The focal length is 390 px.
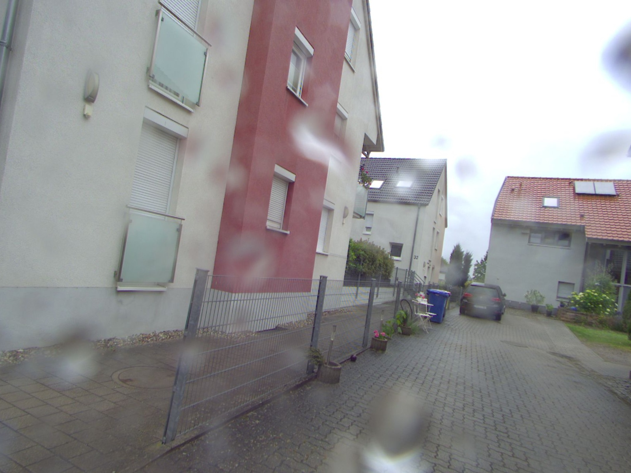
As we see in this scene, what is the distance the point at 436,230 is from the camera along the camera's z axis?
2985 cm

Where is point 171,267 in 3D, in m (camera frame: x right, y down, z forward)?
(-2.35, 0.49, 6.27)

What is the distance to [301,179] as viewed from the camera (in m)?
8.90

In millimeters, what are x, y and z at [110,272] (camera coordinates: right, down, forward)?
(-2844, 479, 5301)

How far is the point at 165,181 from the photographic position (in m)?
6.24

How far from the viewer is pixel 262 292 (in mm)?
7881

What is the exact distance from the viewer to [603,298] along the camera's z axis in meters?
20.5

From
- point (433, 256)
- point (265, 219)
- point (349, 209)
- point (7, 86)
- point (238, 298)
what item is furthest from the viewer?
point (433, 256)

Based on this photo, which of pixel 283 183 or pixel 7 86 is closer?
pixel 7 86

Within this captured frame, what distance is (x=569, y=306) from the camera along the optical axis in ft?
67.9

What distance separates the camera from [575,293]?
2523 centimetres

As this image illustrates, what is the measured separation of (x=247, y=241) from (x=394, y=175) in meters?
23.6

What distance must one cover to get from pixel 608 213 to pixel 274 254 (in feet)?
86.6

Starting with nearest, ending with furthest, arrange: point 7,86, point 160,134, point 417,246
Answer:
point 7,86
point 160,134
point 417,246

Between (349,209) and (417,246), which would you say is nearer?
(349,209)

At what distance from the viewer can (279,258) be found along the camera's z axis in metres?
8.39

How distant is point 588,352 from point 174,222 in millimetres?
12967

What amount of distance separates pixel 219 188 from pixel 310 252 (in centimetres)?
333

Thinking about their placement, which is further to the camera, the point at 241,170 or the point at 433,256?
the point at 433,256

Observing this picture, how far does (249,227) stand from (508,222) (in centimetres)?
2436

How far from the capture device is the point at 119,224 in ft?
17.7

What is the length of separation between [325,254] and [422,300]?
3.08m

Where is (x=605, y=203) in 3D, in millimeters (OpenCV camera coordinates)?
(19382, -2075, 26585)
